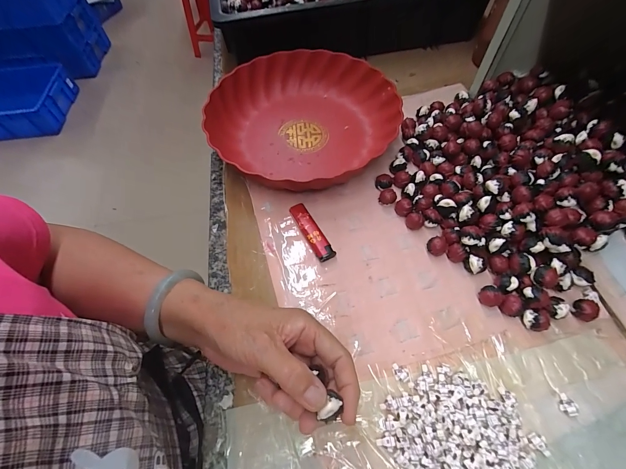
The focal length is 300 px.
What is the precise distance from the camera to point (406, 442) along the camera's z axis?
0.758 ft

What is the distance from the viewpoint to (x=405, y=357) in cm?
27.0

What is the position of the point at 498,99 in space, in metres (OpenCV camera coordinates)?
(0.248, -0.180, 0.401)

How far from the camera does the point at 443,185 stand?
34.4cm

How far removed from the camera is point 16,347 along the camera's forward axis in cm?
16.7

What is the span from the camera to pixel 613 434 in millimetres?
235

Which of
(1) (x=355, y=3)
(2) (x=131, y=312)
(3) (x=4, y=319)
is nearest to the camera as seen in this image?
(3) (x=4, y=319)

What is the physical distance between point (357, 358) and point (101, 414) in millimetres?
190

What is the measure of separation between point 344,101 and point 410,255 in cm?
26.9

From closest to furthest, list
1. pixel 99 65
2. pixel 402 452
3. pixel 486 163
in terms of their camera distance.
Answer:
pixel 402 452
pixel 486 163
pixel 99 65

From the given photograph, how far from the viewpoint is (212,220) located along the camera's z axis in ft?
1.191

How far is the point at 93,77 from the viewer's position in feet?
6.887

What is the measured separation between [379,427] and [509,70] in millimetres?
460

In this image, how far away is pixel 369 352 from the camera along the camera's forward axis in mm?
273

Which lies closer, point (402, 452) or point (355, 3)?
point (402, 452)

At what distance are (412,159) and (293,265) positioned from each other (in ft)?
0.671

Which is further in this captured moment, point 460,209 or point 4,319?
point 460,209

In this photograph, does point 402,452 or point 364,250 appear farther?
point 364,250

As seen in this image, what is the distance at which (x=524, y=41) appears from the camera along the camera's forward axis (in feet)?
1.226

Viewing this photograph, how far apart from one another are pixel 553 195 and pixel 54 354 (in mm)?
434

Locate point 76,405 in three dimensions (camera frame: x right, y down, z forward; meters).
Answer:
(-0.135, 0.098, 0.172)

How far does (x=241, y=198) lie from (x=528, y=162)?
33.5 centimetres

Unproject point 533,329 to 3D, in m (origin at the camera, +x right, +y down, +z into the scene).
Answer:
(0.200, 0.086, 0.271)
